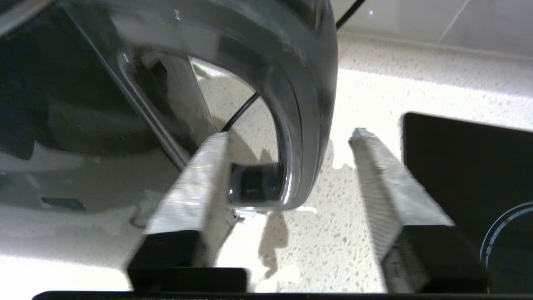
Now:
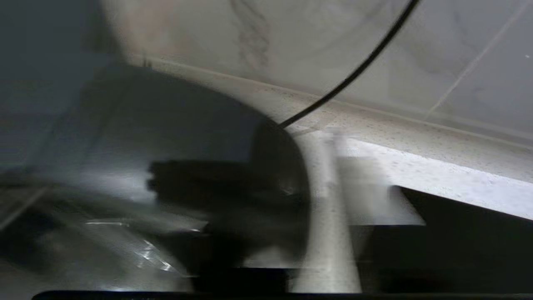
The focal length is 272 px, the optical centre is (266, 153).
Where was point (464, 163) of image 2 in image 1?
[480, 86]
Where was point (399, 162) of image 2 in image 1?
[413, 91]
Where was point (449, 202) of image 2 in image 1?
[465, 125]
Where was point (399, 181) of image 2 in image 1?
[413, 109]
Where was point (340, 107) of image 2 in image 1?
[350, 38]
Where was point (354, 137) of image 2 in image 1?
[366, 70]
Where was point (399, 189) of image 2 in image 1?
[413, 116]
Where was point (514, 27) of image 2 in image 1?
out of view
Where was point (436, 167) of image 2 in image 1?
[451, 93]
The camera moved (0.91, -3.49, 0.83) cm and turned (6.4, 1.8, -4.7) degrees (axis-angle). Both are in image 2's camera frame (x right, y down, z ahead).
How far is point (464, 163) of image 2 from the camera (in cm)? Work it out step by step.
Same point in image 1: (480, 86)
Lens distortion: small
Without the rotation = (480, 86) rotated by (-6.4, -1.8, 4.7) degrees = (466, 135)
Parallax in y = 135 − 163 = -28 px
Pixels from centre = 135 − 153 = -18 px
Depth = (focal length × move down − pixels from centre × move ahead) ÷ parallax = (272 × (-3.49) − (-18) × 0.83) ÷ (-28) = (-949.28 − (-14.94)) ÷ (-28) = -934.34 ÷ (-28) = 33.4 cm
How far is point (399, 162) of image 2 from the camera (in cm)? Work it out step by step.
Same point in image 1: (413, 91)
Lens distortion: small
Without the rotation = (413, 91) rotated by (-6.4, -1.8, 4.7) degrees = (403, 134)
Parallax in y = 134 − 162 = -28 px
Pixels from centre = 134 − 153 = -19 px
Depth = (focal length × move down − pixels from centre × move ahead) ÷ parallax = (272 × (-3.49) − (-19) × 0.83) ÷ (-28) = (-949.28 − (-15.77)) ÷ (-28) = -933.51 ÷ (-28) = 33.3 cm
